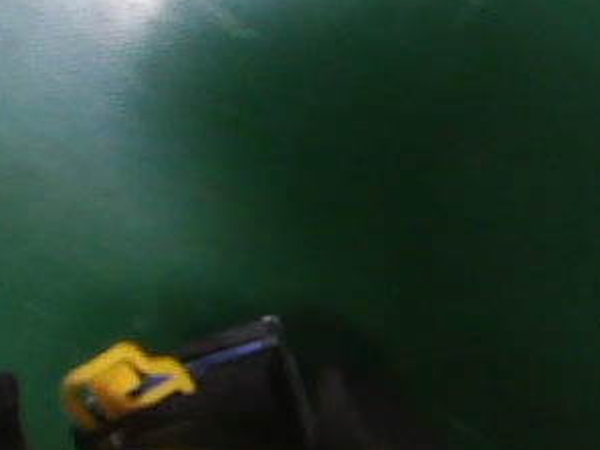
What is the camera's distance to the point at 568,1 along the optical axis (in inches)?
6.57

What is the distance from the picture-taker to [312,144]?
0.554 feet

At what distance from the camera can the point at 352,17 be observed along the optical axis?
166 mm

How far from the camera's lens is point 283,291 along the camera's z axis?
6.80 inches

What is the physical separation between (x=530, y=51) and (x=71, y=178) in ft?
0.259

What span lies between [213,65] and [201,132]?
0.011 m

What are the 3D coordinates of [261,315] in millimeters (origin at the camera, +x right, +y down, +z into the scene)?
(-7, 16, 173)

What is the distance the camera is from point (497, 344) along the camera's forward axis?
0.176 meters

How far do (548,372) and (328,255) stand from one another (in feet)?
0.137

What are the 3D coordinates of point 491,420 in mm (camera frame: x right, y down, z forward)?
(32, 33, 178)

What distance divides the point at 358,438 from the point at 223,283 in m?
0.077

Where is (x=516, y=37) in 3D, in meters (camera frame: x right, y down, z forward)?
(0.035, -0.031, 0.168)

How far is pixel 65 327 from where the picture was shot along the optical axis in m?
0.172

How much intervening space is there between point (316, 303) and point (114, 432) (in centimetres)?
6.4

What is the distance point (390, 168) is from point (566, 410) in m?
0.051

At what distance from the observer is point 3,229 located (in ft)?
0.552

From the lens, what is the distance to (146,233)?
170 millimetres

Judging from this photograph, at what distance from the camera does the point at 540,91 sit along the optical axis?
169mm
